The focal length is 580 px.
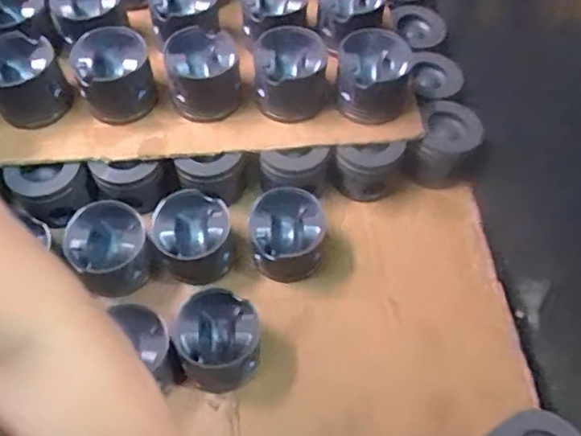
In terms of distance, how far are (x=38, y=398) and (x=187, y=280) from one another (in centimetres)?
42.6

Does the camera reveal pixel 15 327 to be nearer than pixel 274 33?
Yes

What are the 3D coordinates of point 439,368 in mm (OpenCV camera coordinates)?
(157, 158, 608)

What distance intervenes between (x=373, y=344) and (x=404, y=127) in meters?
0.263

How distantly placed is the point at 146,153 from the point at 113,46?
0.460 ft

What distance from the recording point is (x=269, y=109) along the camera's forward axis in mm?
712

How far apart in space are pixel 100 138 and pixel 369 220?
34.3 cm

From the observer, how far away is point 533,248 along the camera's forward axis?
858 mm

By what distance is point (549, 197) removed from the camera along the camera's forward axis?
817 mm

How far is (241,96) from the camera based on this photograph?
711mm

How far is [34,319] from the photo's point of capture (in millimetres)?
236

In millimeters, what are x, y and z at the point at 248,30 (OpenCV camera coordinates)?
(-55, -246, 758)

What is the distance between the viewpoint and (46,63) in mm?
666

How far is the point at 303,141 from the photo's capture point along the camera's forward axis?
2.315 feet

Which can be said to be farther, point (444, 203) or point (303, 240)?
point (444, 203)

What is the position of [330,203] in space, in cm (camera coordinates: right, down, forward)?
(5.2, -1.8, 75.0)

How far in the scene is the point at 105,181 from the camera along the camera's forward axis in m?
0.686

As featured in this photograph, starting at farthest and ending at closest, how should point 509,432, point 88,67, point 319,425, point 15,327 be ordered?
point 88,67
point 319,425
point 509,432
point 15,327

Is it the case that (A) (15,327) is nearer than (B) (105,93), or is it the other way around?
(A) (15,327)

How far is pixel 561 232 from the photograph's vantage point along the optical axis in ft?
2.723

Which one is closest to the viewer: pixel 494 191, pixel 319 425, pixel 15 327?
pixel 15 327

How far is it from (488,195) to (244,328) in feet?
1.495

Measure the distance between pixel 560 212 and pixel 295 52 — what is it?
437 millimetres
